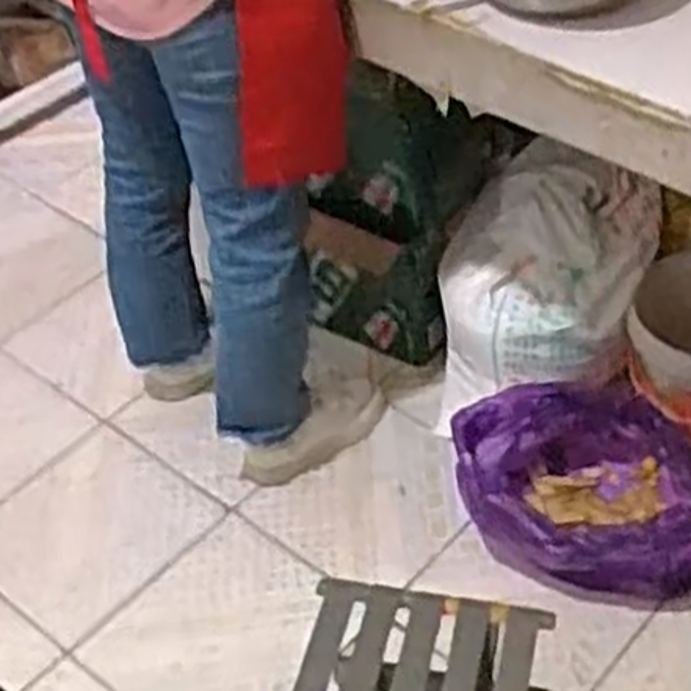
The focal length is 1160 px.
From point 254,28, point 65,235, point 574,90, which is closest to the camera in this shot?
point 574,90

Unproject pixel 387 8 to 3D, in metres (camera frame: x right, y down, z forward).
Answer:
(0.052, -0.401, 1.392)

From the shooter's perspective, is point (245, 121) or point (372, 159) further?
point (372, 159)

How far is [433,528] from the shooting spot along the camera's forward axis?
1.750 metres

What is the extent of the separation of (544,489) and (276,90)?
2.327 ft

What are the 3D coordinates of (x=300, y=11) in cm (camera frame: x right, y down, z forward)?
(-5.0, -39.2, 138.8)

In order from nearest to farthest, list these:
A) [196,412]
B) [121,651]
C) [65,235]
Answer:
[121,651] < [196,412] < [65,235]

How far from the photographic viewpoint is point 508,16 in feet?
4.186

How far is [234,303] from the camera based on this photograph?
176.7cm

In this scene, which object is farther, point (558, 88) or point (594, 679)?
point (594, 679)

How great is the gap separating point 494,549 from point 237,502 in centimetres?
44.2

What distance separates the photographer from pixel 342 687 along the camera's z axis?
4.276 feet

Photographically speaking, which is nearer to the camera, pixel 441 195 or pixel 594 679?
pixel 594 679

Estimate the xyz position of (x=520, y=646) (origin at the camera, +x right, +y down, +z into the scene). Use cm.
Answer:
(19.7, 33.8, 128.5)

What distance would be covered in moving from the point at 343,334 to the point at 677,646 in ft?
2.625

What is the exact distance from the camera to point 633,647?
1525 millimetres

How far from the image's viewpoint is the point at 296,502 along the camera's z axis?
1811mm

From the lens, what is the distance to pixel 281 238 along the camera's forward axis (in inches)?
62.38

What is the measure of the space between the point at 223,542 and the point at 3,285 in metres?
0.824

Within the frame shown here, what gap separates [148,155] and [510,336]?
570mm

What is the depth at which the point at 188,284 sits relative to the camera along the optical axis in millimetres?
1829

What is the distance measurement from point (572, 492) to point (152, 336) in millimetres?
738

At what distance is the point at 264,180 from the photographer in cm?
156.6
